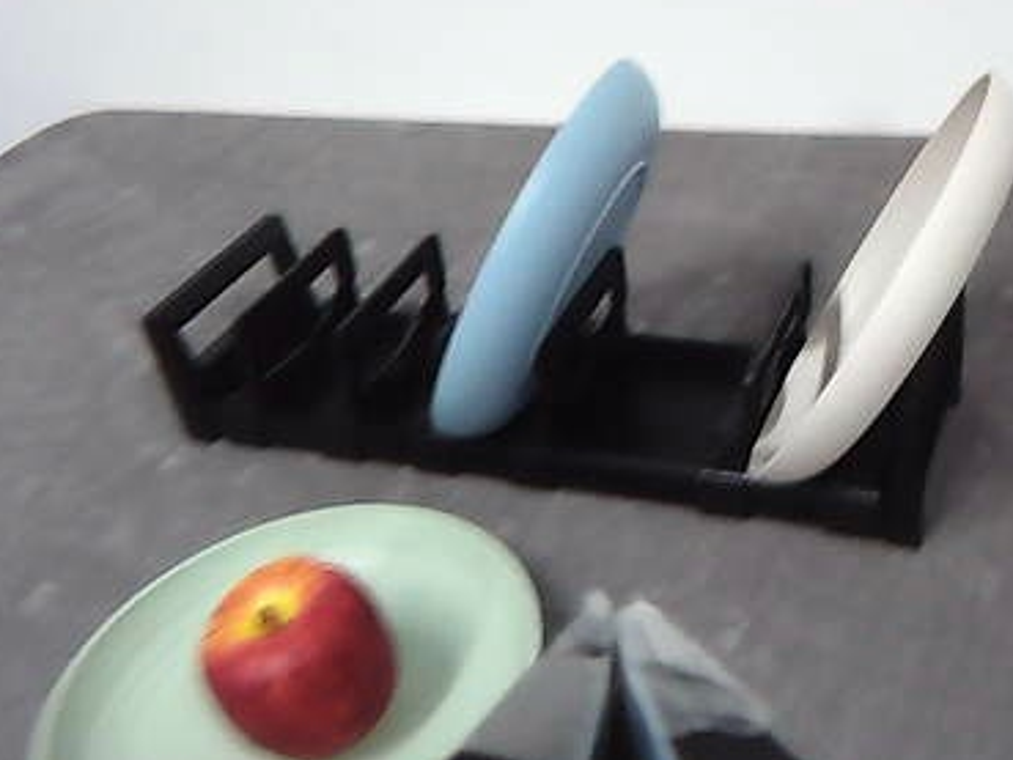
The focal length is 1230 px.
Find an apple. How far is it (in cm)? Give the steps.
Location: (295, 651)
Edge pixels: (244, 577), (354, 741)
Apparent size = sqrt((354 - 244)**2 + (741 - 577)**2) = 197 px
Real size ~ 7.6 cm
Distance = focal length * real size / apparent size = 1230 * 7.6 / 197 = 47.5 cm
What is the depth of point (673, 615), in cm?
53.0
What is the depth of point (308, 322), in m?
0.695
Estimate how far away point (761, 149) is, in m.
0.881
